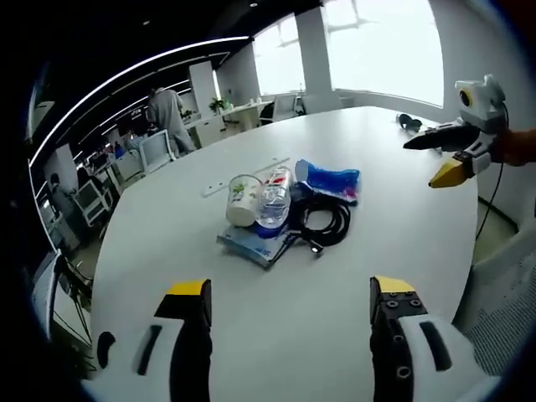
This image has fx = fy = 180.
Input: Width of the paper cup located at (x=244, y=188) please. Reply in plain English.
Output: About 5.6 centimetres.
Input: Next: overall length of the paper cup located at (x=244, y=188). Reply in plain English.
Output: It's about 9.8 centimetres long.
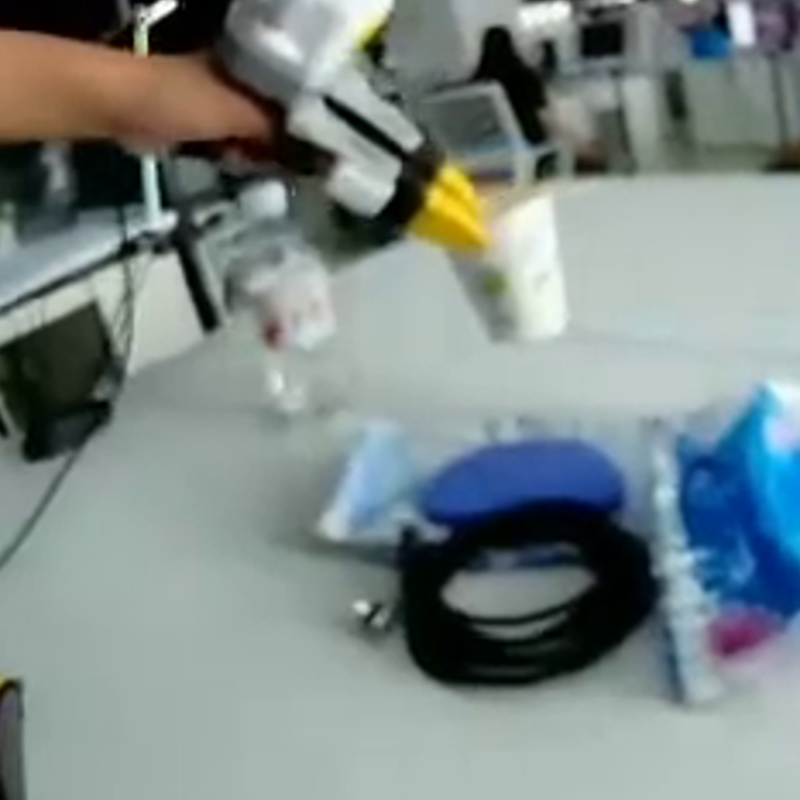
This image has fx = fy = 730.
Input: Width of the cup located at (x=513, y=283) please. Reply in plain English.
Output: About 6.2 centimetres.
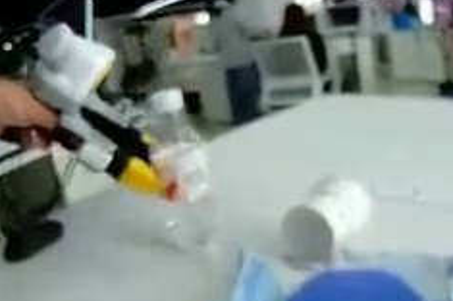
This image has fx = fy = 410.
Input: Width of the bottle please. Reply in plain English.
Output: About 5.3 centimetres.
